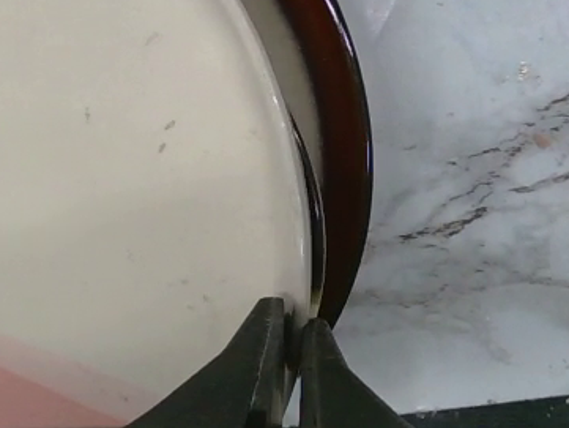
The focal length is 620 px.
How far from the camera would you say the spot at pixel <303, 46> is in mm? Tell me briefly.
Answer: 173 mm or so.
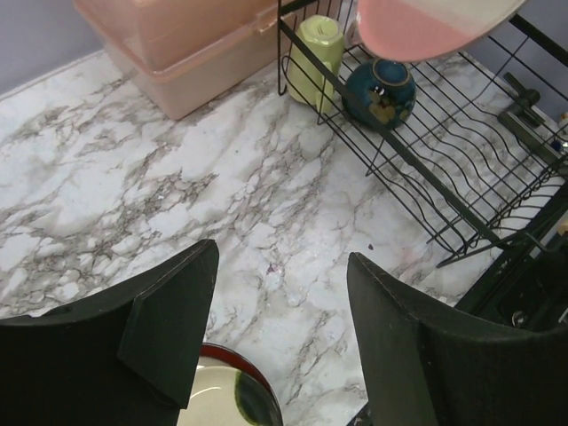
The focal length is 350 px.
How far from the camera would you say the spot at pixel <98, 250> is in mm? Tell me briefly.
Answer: 478 mm or so.
